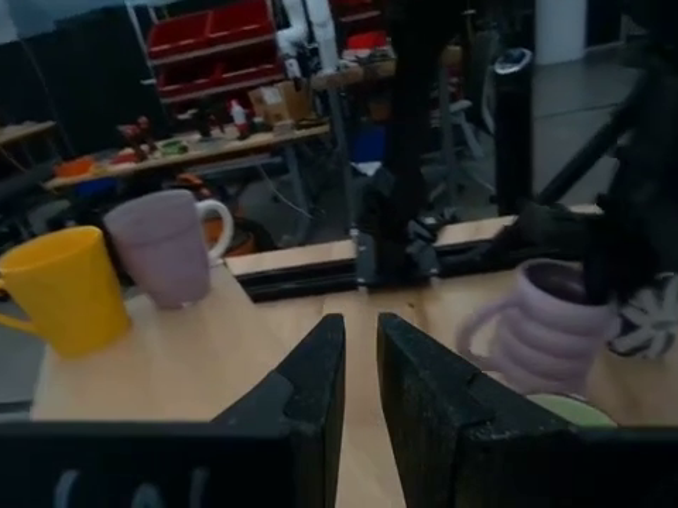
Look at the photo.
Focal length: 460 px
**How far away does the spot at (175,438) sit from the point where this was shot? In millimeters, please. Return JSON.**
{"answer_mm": 35}

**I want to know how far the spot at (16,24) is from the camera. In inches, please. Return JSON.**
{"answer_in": 166.8}

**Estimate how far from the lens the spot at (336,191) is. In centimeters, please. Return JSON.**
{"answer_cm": 338.4}

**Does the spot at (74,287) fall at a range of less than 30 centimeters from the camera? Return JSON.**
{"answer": false}

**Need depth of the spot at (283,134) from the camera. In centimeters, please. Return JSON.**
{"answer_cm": 304.3}

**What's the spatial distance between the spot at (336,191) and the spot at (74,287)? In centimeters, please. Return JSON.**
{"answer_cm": 304.3}

